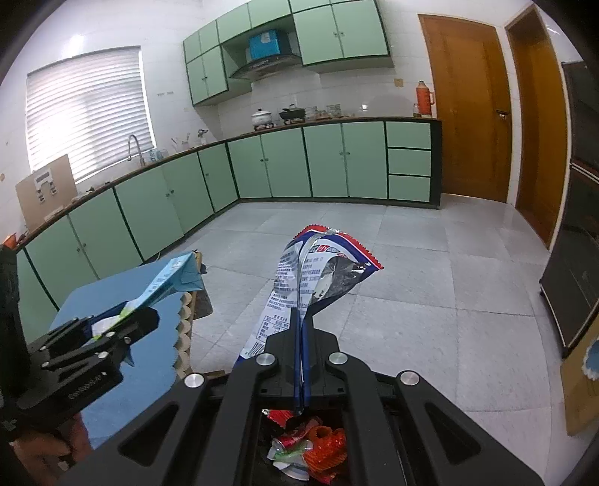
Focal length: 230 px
Work out how far point (310, 268) is from the camera's viewpoint. Tell me briefly.

Close to 0.4 ft.

Can you tell how far point (276, 120) is from the camera? Tell me briefly.

The depth is 7.7 ft.

From this vantage point, how far off is point (230, 143)? Tell me briefly.

Somewhere near 7.3 ft.

Straight-line distance, point (230, 143) to point (310, 268)? Tell me briefly.

That's roughly 8.4 ft.

